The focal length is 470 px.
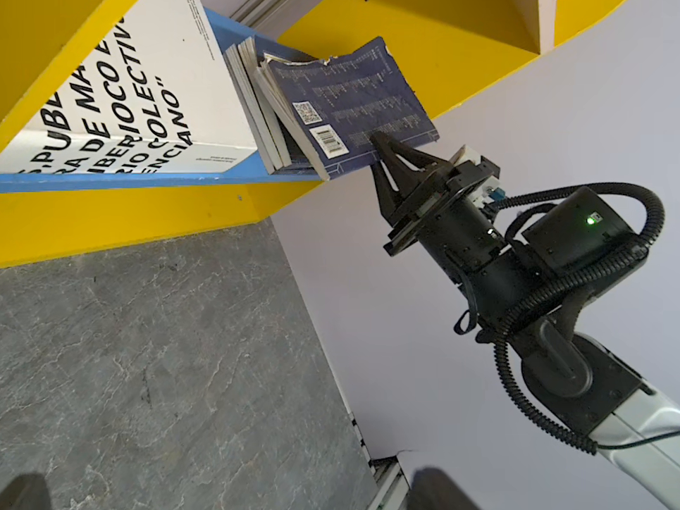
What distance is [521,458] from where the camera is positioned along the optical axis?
74.4 centimetres

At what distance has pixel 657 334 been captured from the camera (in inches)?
27.01

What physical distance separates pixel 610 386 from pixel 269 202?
43.0 cm

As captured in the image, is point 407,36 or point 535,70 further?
point 535,70

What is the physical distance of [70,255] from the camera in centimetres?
39.0

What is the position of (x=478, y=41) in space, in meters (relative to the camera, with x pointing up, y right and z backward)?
(0.222, 0.144, -0.569)

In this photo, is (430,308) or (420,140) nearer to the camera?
(420,140)

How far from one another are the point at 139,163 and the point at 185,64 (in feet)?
0.28

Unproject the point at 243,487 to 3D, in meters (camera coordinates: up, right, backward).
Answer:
(-0.222, -0.101, -0.487)

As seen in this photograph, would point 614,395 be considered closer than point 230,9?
Yes

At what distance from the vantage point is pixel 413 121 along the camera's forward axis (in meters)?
0.56

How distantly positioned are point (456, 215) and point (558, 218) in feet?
0.24

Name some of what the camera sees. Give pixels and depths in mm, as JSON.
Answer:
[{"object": "navy book", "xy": [347, 101], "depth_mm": 492}]

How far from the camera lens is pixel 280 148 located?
47.3 cm

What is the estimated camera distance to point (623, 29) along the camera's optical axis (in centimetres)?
66.3

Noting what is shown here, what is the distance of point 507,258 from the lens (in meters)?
0.45

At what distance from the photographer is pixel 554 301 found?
1.462ft

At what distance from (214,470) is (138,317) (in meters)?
0.16
